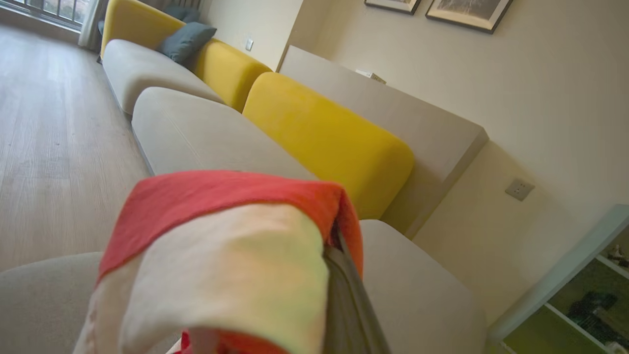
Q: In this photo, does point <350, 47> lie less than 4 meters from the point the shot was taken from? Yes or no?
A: yes
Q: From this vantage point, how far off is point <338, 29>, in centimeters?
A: Looks like 199.1 centimeters.
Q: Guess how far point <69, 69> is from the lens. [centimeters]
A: Looks like 175.1 centimeters.
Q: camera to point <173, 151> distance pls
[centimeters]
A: Roughly 84.2 centimeters.
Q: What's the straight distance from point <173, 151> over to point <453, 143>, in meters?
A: Looks like 1.122 meters.
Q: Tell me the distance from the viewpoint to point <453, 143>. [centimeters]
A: Maybe 105.2 centimeters.
